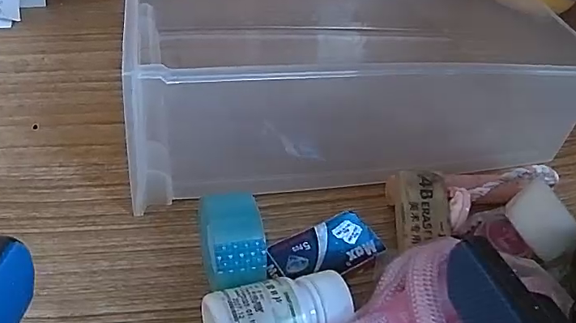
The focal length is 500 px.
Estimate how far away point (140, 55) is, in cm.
17.9
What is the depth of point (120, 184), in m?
0.228
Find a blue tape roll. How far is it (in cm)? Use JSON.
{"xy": [233, 247], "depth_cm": 16.9}
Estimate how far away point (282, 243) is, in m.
0.204
